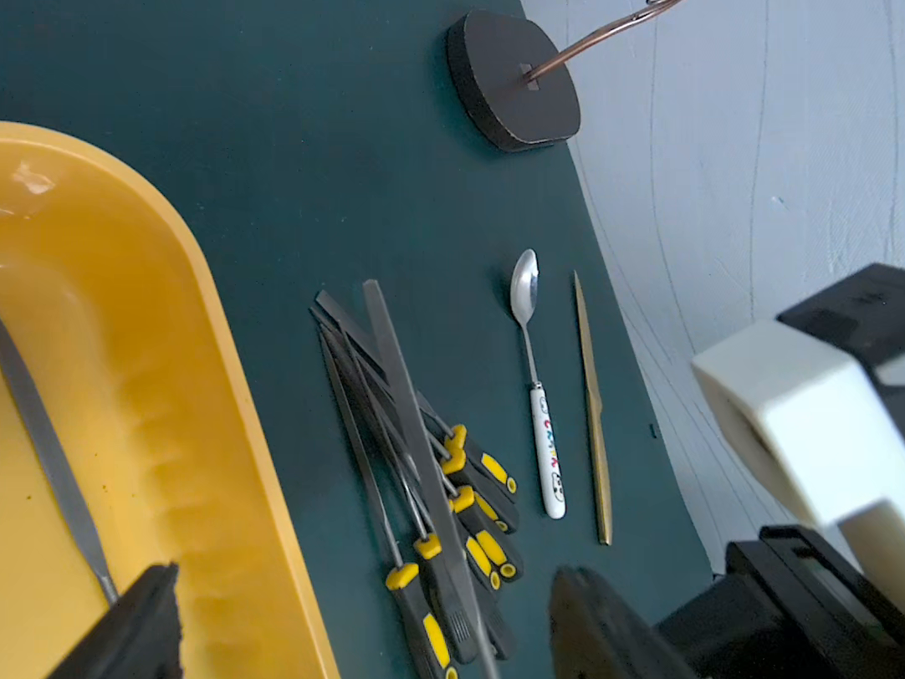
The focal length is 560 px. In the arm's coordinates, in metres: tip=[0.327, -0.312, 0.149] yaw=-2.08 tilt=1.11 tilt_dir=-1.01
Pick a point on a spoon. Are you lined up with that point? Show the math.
Spoon: at (524, 279)
Spot straight below the gripper: (85, 584)
Gap right in the picture ≈ 0.272 m
Gap up in the picture ≈ 0.186 m
Picture right, in the arm's axes = (cos(yaw), sin(yaw)) = (cos(-2.08), sin(-2.08)) = (-0.487, -0.873)
Picture up, in the arm's axes = (-sin(yaw), cos(yaw)) = (0.873, -0.487)
Move = gap right × picture right + gap up × picture up = 0.272 × (-0.487, -0.873) + 0.186 × (0.873, -0.487) = (0.030, -0.328) m
Target = tip + move = (0.327, -0.312) + (0.030, -0.328) = (0.357, -0.640) m
Distance to move = √(0.030² + (-0.328)²) = 0.329 m
Lined up (within 0.02 m)? 0.329 ≥ 0.02, so no
